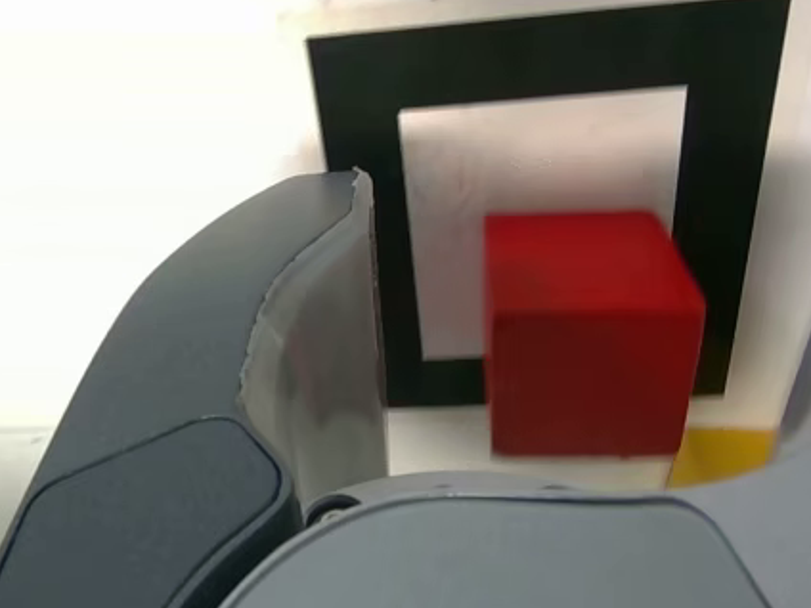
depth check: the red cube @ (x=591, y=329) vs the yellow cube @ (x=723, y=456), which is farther the yellow cube
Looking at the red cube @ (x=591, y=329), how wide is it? about 4.1 centimetres
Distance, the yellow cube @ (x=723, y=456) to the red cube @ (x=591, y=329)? about 9.2 centimetres
